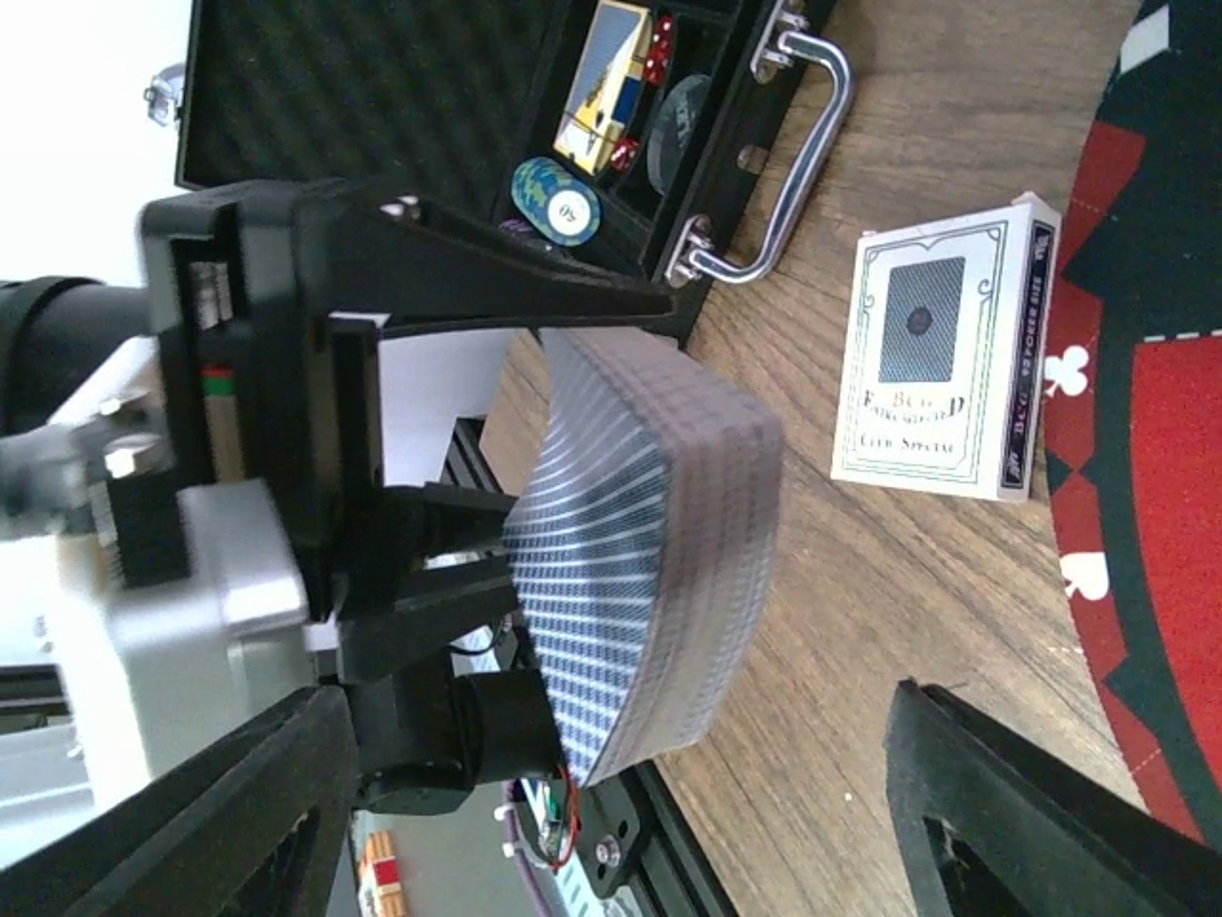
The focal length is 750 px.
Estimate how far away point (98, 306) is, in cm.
15.1
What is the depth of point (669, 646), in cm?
11.4
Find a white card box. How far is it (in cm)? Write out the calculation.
Position in the image: (951, 295)
Edge pixels: (929, 490), (960, 217)
Apparent span = √((960 - 929)² + (490 - 217)²) = 275 px
Actual span ≈ 8.8 cm
Distance from the camera = focal length × actual span / apparent span = 750 × 8.8 / 275 = 24.0 cm
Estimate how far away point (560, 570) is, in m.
0.146
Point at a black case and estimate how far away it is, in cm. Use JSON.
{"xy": [440, 94], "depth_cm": 48.8}
